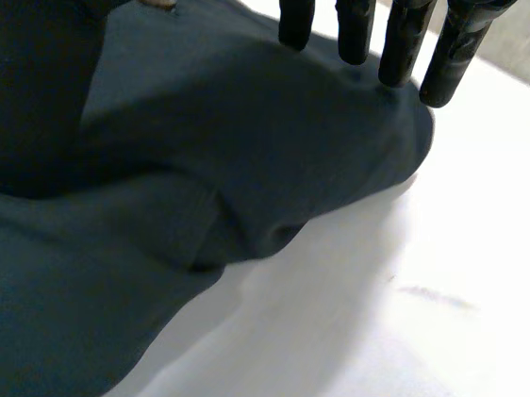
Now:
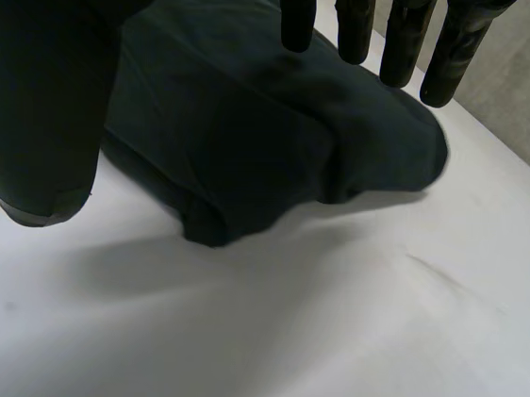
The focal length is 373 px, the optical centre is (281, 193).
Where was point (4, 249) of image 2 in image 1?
out of view
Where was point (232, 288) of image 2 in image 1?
out of view
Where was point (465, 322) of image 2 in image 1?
[504, 376]
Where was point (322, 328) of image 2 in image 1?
out of view
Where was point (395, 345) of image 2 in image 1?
out of view
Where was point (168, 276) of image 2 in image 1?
out of view
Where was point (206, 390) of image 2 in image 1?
out of view
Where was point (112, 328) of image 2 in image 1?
out of view
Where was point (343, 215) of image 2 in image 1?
[293, 255]
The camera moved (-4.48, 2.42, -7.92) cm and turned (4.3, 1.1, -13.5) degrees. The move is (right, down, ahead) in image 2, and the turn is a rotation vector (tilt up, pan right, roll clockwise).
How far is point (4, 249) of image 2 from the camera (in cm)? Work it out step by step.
In image 1: out of view, so can't triangulate
Estimated depth ≈ 12.6 cm
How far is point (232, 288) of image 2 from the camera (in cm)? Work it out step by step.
In image 1: out of view, so can't triangulate
Estimated depth ≈ 15.8 cm
